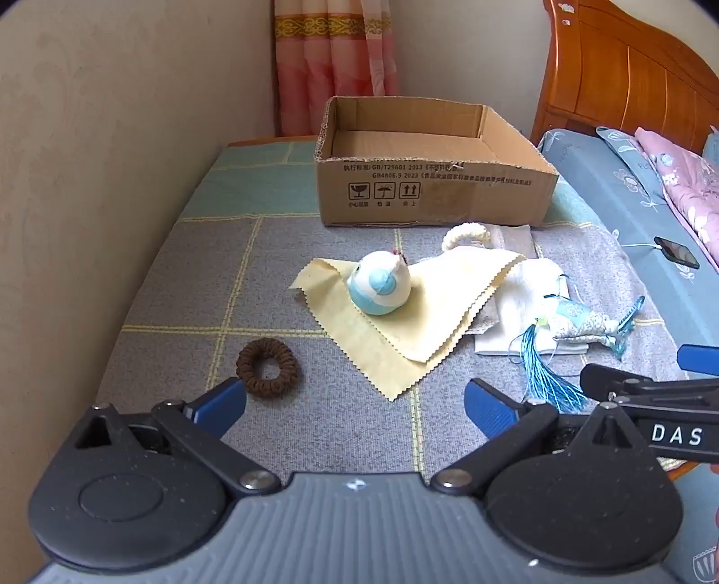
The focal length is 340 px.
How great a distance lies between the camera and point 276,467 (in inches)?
7.36

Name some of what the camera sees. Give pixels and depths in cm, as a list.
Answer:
- brown scrunchie (268, 369): 23.3 cm
- curtain (333, 59): 68.2 cm
- tassel (580, 324): 22.4 cm
- white-and-blue plush ball (380, 283): 22.6 cm
- open cardboard box (432, 189): 30.3 cm

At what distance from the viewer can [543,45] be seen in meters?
0.848

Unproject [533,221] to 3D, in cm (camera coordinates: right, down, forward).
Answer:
(19.7, -8.9, 32.9)

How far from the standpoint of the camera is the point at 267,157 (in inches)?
17.67

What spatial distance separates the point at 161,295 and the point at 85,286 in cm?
7.8

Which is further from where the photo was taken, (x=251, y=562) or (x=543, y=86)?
(x=543, y=86)

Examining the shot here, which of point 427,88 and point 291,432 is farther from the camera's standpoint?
point 427,88

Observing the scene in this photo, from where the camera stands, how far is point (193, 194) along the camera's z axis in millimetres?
392

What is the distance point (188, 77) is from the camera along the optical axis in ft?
1.109

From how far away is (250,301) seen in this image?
0.903 feet

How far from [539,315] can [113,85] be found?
44.5cm

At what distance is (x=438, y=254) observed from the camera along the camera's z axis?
311 mm

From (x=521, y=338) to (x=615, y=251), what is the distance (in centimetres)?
21.6

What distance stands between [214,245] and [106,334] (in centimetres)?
14.4

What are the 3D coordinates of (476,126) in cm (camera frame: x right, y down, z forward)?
(19.7, -28.7, 47.0)

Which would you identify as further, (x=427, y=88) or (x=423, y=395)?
(x=427, y=88)

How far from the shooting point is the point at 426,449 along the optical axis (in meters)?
0.195
